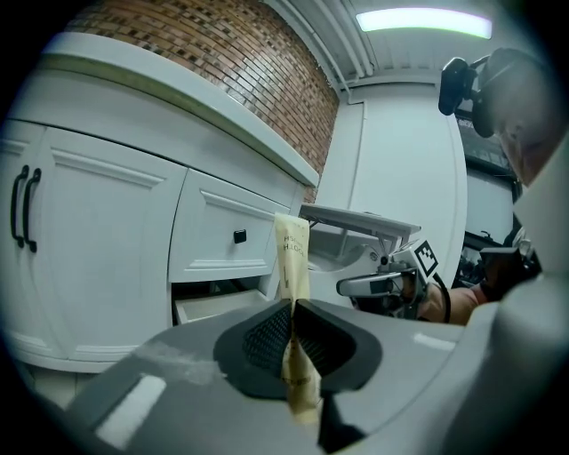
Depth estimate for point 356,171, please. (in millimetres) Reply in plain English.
The distance between the lens and point 356,171 is 1135 millimeters.
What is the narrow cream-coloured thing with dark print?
A slim packet
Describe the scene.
A gripper with black textured fingers holds a slim cream packet in front of white cabinets with black handles. A brick-patterned wall rises above the counter, and a lit lamp hangs on the ceiling. On the right, a person wearing gear on their head is near a second device bearing a black-and-white square marker.
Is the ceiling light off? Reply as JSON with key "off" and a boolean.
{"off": false}
